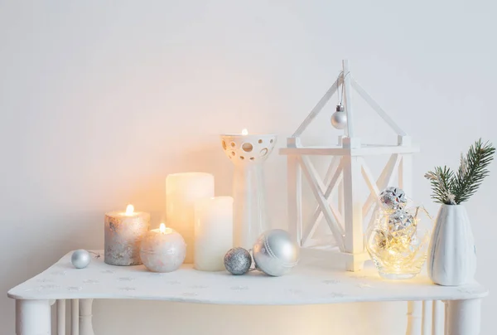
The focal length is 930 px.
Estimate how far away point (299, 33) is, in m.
1.717
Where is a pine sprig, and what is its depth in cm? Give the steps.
Pixel: (463, 176)
Edge pixels: (434, 199), (494, 148)
Size in pixels = √((494 − 434)² + (199 − 148)²) = 79 px
Real size ≈ 12.4 cm
Depth = focal length × real size / size in pixels = 930 × 12.4 / 79 = 146.0 cm
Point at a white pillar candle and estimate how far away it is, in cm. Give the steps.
Pixel: (185, 203)
Edge pixels: (185, 262), (190, 172)
Size in pixels = √((190 − 185)² + (262 − 172)²) = 90 px
Real size ≈ 15.4 cm
Depth = focal length × real size / size in pixels = 930 × 15.4 / 90 = 159.1 cm
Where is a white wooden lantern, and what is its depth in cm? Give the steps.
Pixel: (343, 180)
Edge pixels: (325, 256), (348, 62)
Size in pixels = √((348 − 325)² + (256 − 62)²) = 195 px
Real size ≈ 32.9 cm
Depth = focal length × real size / size in pixels = 930 × 32.9 / 195 = 156.9 cm
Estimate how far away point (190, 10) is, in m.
1.701
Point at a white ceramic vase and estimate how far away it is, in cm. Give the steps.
Pixel: (452, 248)
Edge pixels: (451, 285), (453, 205)
Size in pixels = √((453 − 451)² + (285 − 205)²) = 80 px
Real size ≈ 12.4 cm
Depth = focal length × real size / size in pixels = 930 × 12.4 / 80 = 144.2 cm
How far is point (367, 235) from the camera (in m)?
1.537
